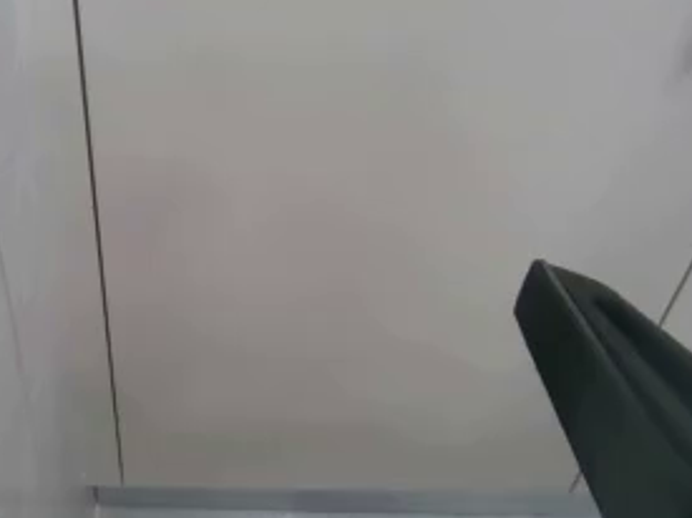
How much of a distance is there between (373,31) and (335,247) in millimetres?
149

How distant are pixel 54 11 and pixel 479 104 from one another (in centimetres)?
24.3

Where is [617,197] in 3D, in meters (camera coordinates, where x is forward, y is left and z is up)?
(0.559, -0.164, 0.037)

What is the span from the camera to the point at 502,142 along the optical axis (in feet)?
1.697

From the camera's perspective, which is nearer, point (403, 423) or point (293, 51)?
point (293, 51)

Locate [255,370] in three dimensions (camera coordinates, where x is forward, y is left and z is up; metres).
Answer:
(0.625, 0.070, -0.086)

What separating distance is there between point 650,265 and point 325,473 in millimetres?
312

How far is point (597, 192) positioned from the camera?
55.5cm

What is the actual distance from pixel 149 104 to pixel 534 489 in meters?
0.520

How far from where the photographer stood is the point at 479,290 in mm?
598

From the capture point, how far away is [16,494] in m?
0.420

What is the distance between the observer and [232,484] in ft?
2.374

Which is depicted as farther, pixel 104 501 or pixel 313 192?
pixel 104 501

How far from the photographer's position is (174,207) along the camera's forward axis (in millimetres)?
512

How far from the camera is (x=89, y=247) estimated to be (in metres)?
0.522

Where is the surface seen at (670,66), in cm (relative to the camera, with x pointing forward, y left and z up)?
(50.2, -17.1, 10.3)

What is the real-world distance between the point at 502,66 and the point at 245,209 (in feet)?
0.550

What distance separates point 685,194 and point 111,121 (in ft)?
1.175

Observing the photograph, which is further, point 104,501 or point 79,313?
point 104,501

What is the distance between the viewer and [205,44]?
0.444 metres

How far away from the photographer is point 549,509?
0.870 meters
